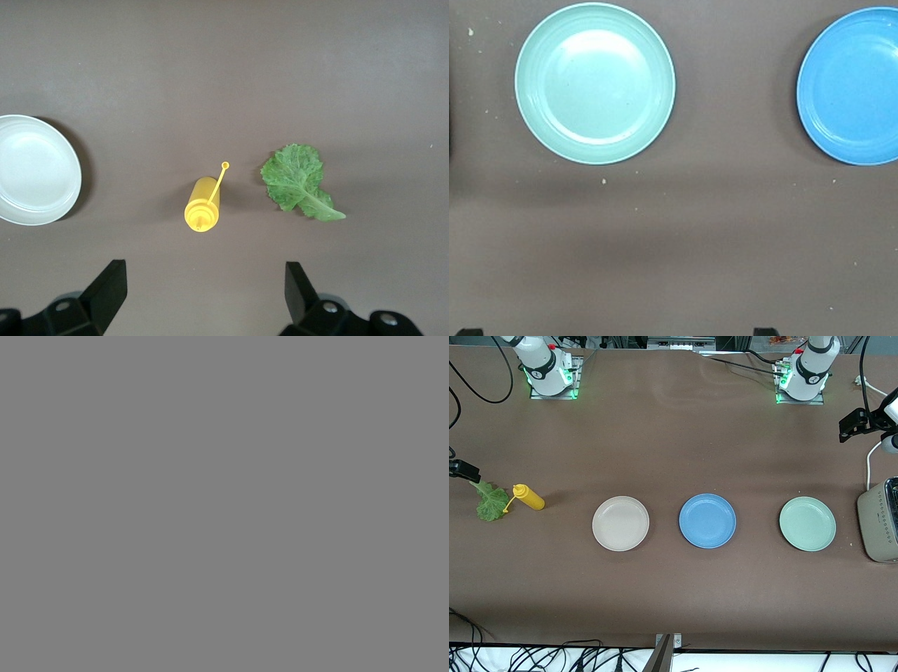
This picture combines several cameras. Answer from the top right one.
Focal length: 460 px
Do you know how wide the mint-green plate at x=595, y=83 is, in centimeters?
19.9
